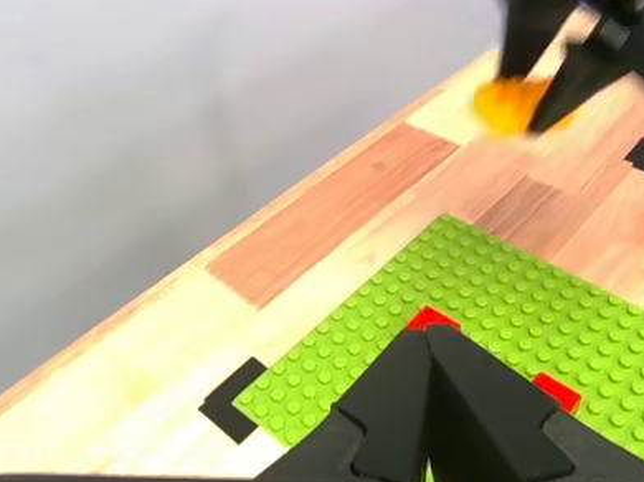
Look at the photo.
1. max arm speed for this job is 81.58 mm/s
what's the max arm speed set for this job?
81.58 mm/s
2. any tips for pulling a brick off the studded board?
hold the board down and pull gently
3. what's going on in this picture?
a dark gripper is over a green studded baseplate with red bricks on a wooden table, while a blurry dark gripper-like thing at the top right holds something orange-yellow.
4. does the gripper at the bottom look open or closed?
it looks closed or nearly closed
5. Can you tell me whether the spot located at (618,334) or the point at (636,119) is closer to the camera?
The spot located at (618,334).
